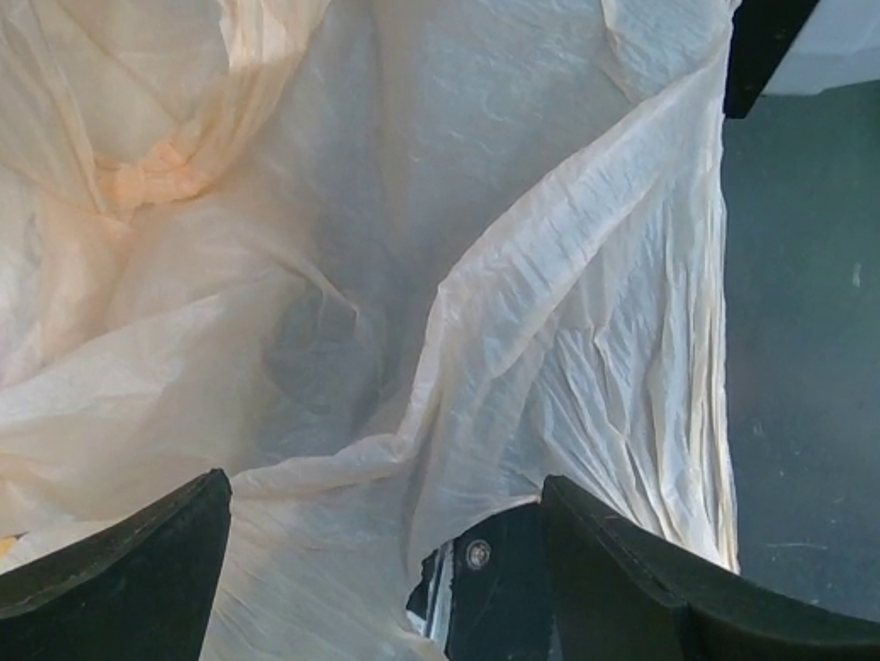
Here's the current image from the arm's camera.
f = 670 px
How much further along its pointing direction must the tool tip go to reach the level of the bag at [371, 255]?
approximately 77 millimeters
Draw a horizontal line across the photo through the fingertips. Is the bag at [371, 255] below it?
no
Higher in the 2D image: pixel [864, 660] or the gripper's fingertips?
the gripper's fingertips
